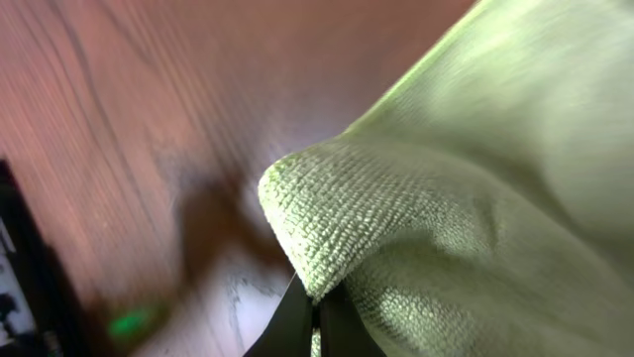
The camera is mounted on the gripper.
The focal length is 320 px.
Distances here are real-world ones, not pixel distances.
Input: Find the distance between pixel <376, 286> and pixel <128, 134>.
Output: Around 23.1 cm
Input: Find the distance between pixel <200, 68> and pixel <262, 148>.
Output: Around 7.4 cm
Input: Find the distance between pixel <616, 112> and pixel <383, 144>.
Output: Around 9.5 cm
Input: Is the distance from the camera to pixel <383, 144> smaller than the distance from the camera to pixel <200, 68>?
Output: Yes
